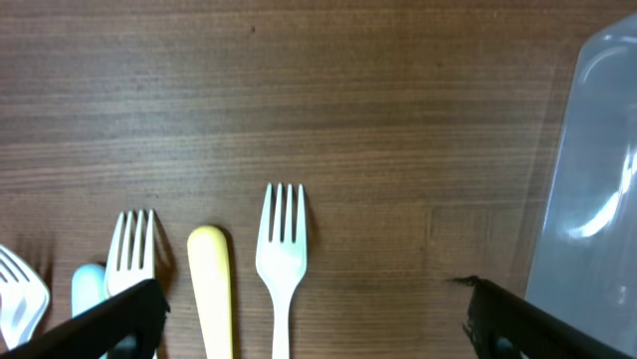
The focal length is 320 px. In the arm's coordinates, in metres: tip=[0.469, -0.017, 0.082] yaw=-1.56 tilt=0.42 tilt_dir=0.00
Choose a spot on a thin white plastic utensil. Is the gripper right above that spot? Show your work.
Thin white plastic utensil: pixel (282, 254)
Going straight down, the gripper lands at: (316, 232)
Gap right in the picture ≈ -0.019 m
Gap up in the picture ≈ -0.011 m
Picture right, in the arm's axes = (cos(yaw), sin(yaw)) = (cos(-1.56), sin(-1.56)) = (0.011, -1.000)
Picture up, in the arm's axes = (-sin(yaw), cos(yaw)) = (1.000, 0.011)
Move = gap right · picture right + gap up · picture up = -0.019 · (0.011, -1.000) + (-0.011) · (1.000, 0.011) = (-0.011, 0.019) m
New position = tip + move = (0.469, -0.017) + (-0.011, 0.019) = (0.458, 0.002) m
Distance to move = √((-0.011)² + 0.019²) = 0.022 m
Lined up (within 0.02 m)? 0.022 ≥ 0.02, so no
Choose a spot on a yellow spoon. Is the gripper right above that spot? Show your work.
Yellow spoon: pixel (206, 239)
Going straight down, the gripper lands at: (316, 232)
Gap right in the picture ≈ -0.061 m
Gap up in the picture ≈ -0.002 m
Picture right, in the arm's axes = (cos(yaw), sin(yaw)) = (cos(-1.56), sin(-1.56)) = (0.011, -1.000)
Picture up, in the arm's axes = (-sin(yaw), cos(yaw)) = (1.000, 0.011)
Move = gap right · picture right + gap up · picture up = -0.061 · (0.011, -1.000) + (-0.002) · (1.000, 0.011) = (-0.003, 0.061) m
New position = tip + move = (0.469, -0.017) + (-0.003, 0.061) = (0.466, 0.044) m
Distance to move = √((-0.003)² + 0.061²) = 0.061 m
Lined up (within 0.02 m)? 0.061 ≥ 0.02, so no
